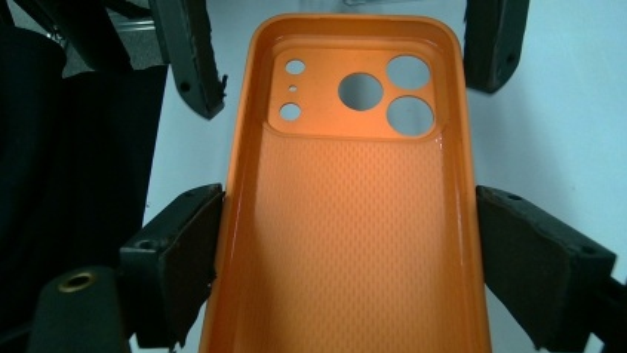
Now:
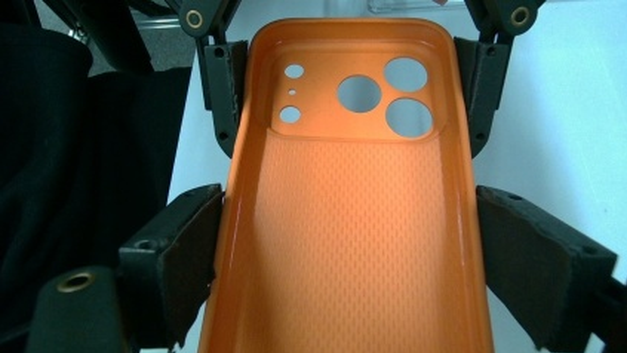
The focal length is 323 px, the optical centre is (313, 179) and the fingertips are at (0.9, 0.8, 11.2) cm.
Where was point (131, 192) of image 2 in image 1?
[111, 191]
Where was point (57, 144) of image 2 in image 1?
[32, 144]
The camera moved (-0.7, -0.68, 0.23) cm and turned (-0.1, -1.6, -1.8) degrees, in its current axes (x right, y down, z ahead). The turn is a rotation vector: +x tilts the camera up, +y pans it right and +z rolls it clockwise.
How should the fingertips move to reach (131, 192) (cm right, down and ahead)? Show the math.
In image 1: (111, 191)
Lens distortion: small
With the camera's turn undone = (111, 191) rotated by (0.1, 1.6, 1.8) degrees = (123, 184)
Disparity in x = 123 - 131 = -8 px, too small to triangulate
Depth ≈ 23.8 cm
Right of the camera = (x - centre x) · depth / focal length = (131 - 313) · 23.8 / 323 = -13.4 cm
Down from the camera = (y - centre y) · depth / focal length = (192 - 179) · 23.8 / 323 = 1.0 cm
From the fingertips = (right, down, depth) - fingertips = (-13.4, 1.0, 23.8) - (0.9, 0.8, 11.2) = (-14.3, 0.2, 12.6) cm
Would closing now pinch that exact spot? no
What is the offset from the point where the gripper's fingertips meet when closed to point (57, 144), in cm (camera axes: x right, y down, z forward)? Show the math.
In image 1: (32, 144)
Lens distortion: small
With the camera's turn undone = (32, 144) rotated by (0.1, 1.6, 1.8) degrees = (49, 136)
Disparity in x = 49 - 57 = -8 px, too small to triangulate
Depth ≈ 21.4 cm
Right of the camera ≈ -17.2 cm
Down from the camera ≈ -2.3 cm
From the fingertips = (right, down, depth) - fingertips = (-17.2, -2.3, 21.4) - (0.9, 0.8, 11.2) = (-18.1, -3.1, 10.2) cm
Would closing now pinch that exact spot? no
